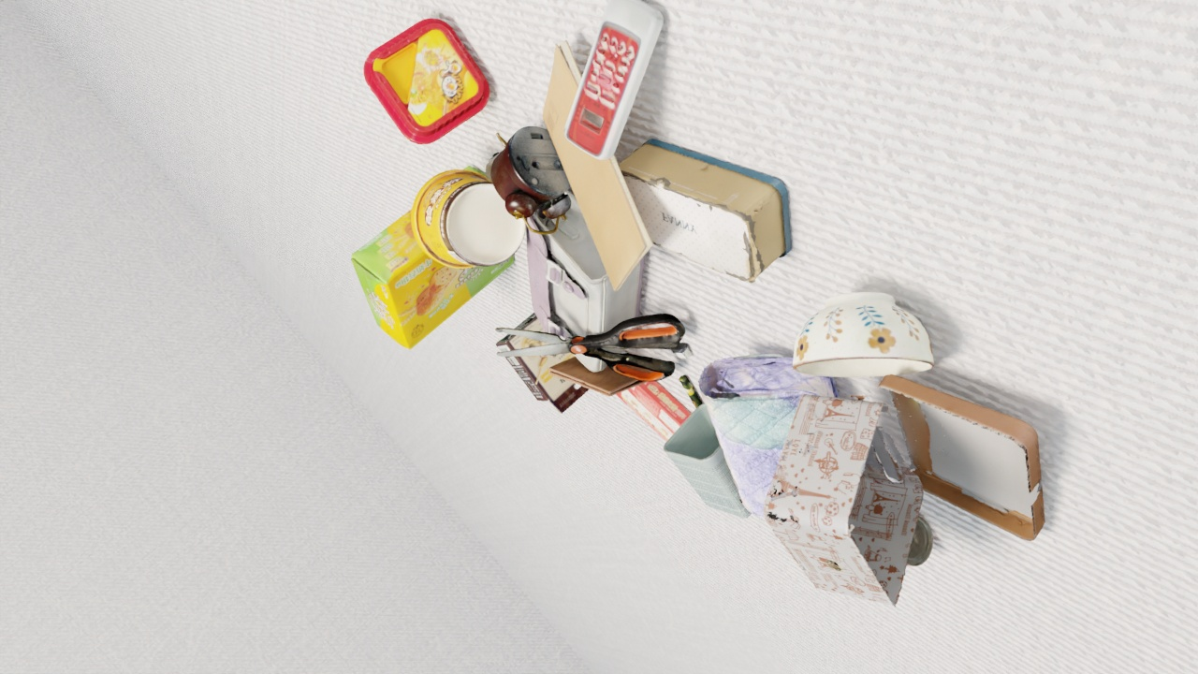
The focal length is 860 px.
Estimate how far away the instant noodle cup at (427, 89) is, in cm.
99.6
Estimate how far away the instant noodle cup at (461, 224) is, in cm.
99.8
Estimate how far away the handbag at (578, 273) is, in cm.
103.5
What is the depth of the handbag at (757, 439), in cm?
91.0
